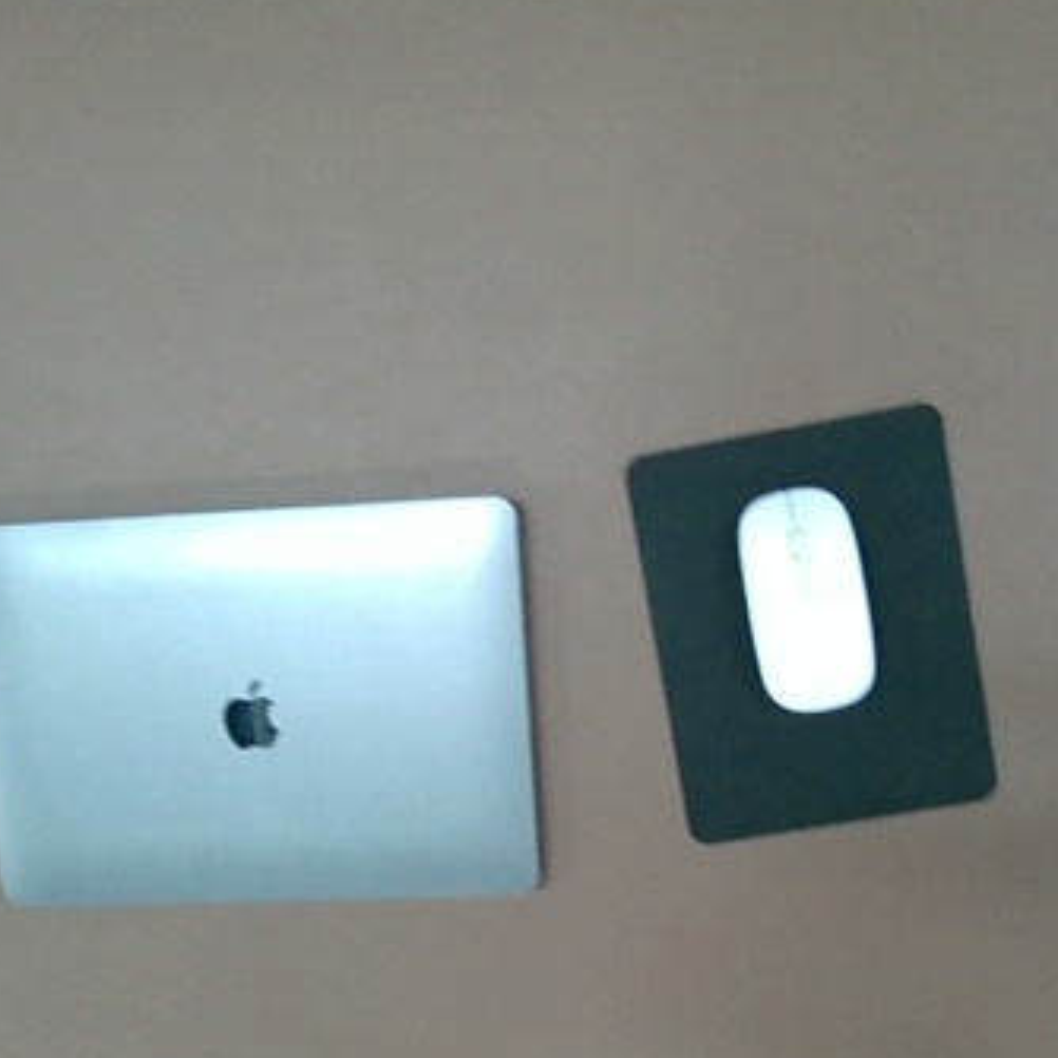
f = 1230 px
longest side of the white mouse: 11.4cm
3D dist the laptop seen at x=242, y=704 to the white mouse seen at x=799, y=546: 30.8cm
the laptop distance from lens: 66.0cm
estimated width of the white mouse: 5.9cm
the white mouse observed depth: 61.3cm
